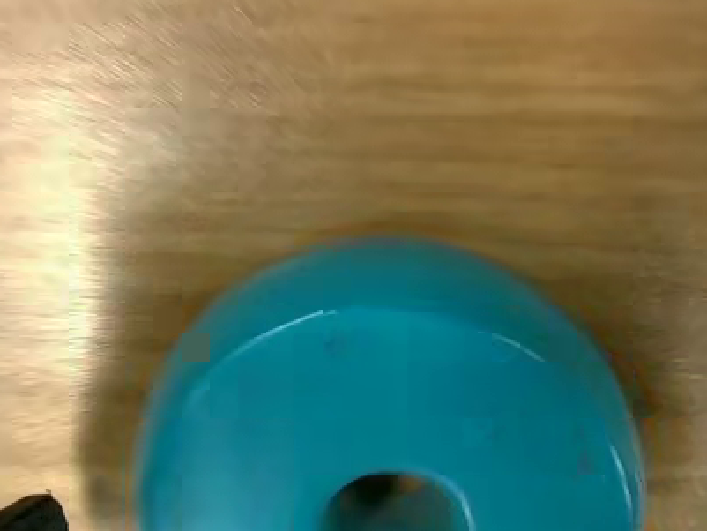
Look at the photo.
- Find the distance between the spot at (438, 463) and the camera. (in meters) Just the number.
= 0.076
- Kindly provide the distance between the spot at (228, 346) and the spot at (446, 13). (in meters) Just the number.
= 0.045
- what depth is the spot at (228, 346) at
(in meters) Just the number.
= 0.075
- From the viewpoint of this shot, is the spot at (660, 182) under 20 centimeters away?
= yes
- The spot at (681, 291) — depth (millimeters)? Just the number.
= 88
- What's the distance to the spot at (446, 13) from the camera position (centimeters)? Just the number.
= 7.9
